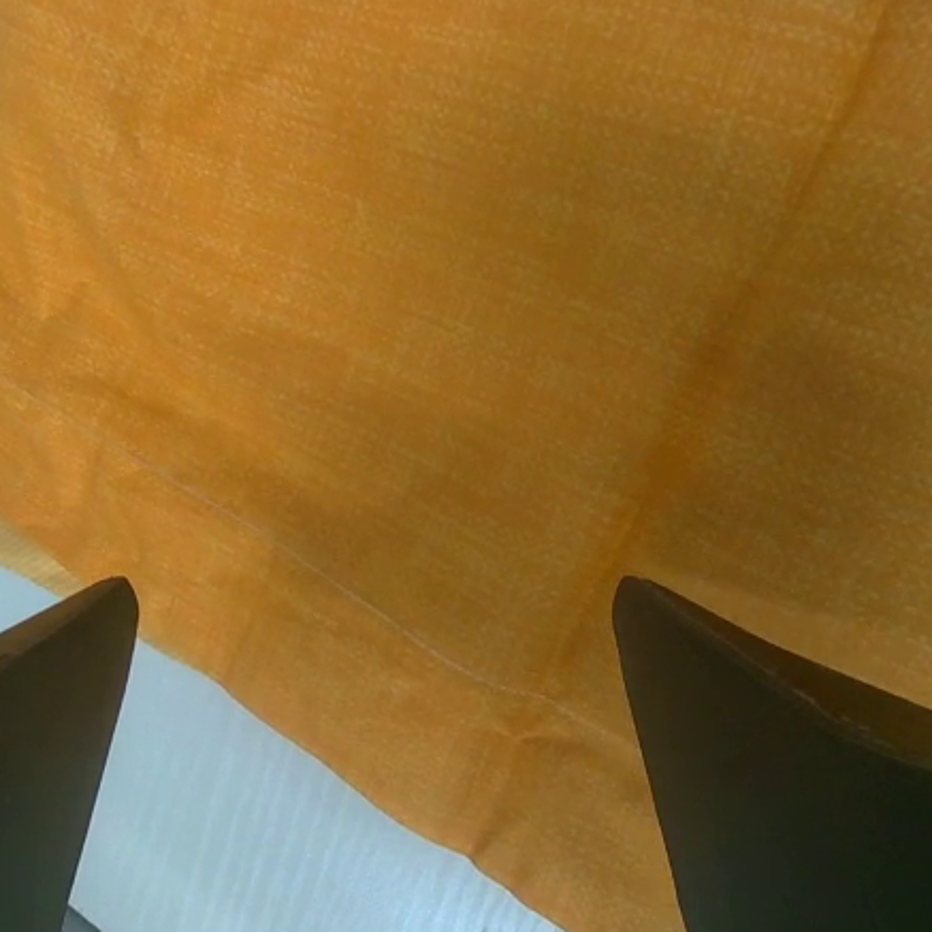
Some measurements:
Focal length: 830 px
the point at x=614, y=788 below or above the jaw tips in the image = below
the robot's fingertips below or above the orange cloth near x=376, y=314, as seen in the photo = below
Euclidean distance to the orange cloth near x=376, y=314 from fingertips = 6.9 centimeters
